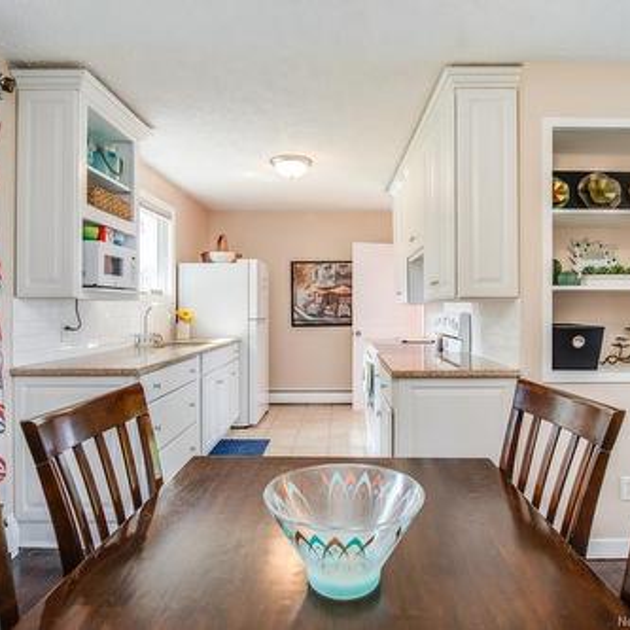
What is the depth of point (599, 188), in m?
2.457
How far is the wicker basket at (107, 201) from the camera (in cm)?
278.9
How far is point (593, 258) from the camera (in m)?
2.551
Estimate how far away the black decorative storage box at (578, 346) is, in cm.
229.9
